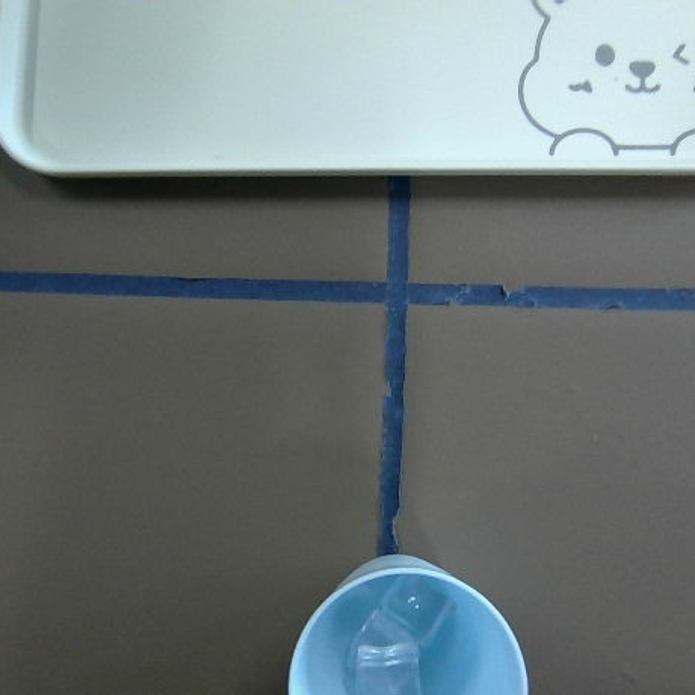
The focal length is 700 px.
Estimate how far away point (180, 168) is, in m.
0.322
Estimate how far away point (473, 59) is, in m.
0.329
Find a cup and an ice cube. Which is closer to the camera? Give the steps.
Cup: pixel (475, 673), depth ≈ 26.6 cm
Ice cube: pixel (384, 653), depth ≈ 29.6 cm
Depths: 26.6 < 29.6
Closer to the camera: cup
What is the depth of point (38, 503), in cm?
32.1
